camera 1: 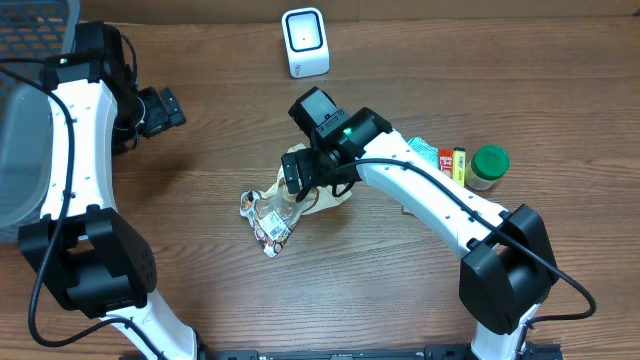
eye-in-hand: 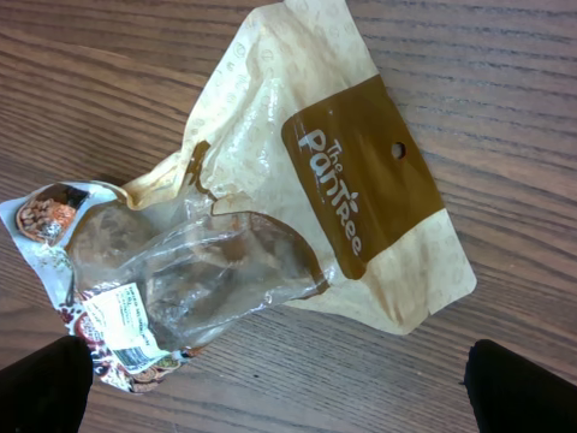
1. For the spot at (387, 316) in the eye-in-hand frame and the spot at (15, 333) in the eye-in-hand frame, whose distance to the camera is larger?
spot at (15, 333) in the eye-in-hand frame
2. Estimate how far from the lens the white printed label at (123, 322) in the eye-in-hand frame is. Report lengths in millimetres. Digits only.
194
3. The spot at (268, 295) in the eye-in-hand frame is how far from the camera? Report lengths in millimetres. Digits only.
168
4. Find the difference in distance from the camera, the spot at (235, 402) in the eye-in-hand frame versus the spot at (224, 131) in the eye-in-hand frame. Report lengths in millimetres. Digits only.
65
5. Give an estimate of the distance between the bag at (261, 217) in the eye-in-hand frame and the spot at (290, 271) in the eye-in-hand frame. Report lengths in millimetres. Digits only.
26
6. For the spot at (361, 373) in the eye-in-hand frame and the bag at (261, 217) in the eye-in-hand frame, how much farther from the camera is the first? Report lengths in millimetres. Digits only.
42
